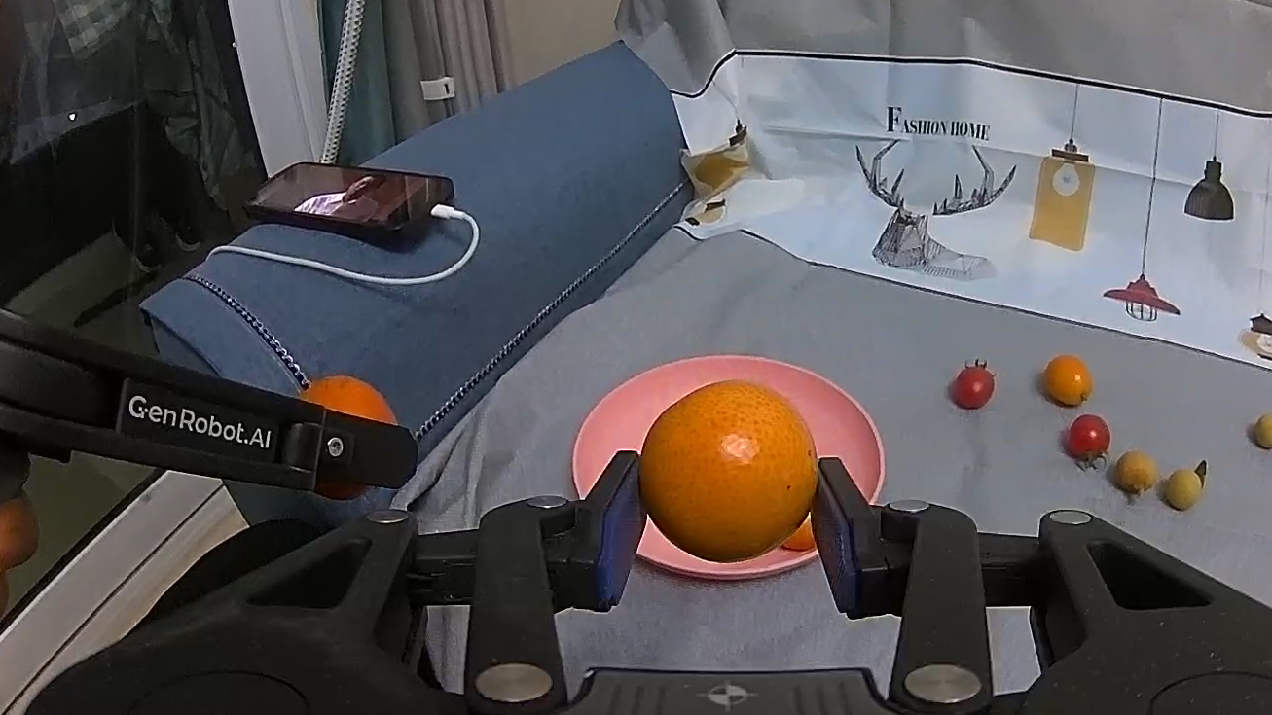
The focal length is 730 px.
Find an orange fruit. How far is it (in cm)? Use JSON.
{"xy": [728, 464], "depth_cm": 12.4}
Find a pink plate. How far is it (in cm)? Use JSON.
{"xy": [620, 420], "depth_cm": 49.8}
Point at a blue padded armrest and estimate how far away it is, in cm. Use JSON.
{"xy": [566, 169], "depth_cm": 61.7}
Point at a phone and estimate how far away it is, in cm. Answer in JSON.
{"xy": [377, 205], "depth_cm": 45.7}
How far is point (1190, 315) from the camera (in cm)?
60.3
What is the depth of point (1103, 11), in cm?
65.6
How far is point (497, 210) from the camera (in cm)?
53.5
